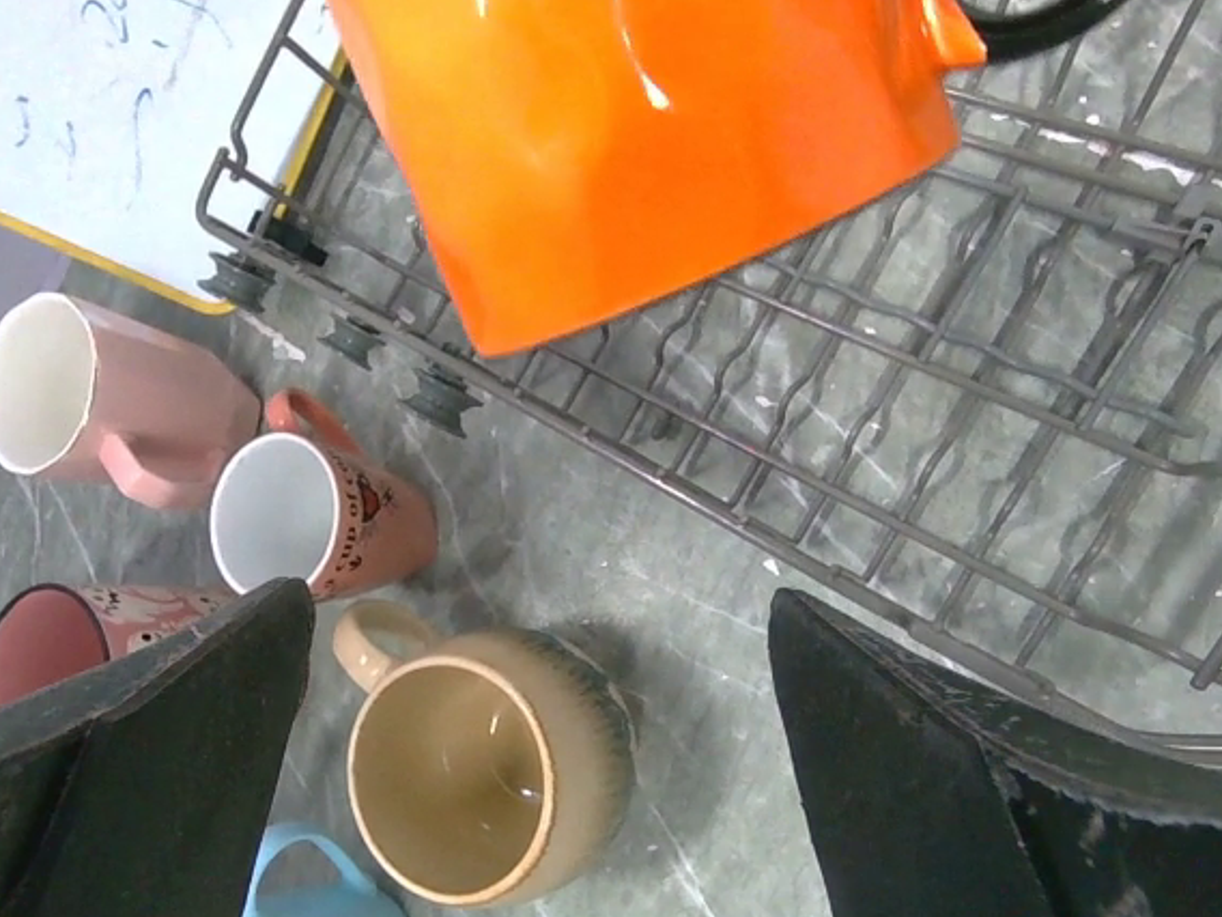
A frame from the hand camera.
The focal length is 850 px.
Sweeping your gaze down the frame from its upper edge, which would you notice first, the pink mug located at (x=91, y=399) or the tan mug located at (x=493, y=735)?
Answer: the pink mug
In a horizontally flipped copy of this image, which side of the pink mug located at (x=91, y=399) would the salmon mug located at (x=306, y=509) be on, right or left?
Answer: left
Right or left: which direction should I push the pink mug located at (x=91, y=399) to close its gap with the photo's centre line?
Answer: right
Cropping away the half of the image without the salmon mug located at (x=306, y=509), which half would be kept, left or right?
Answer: left
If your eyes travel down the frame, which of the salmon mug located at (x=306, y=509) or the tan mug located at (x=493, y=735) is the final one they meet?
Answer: the tan mug
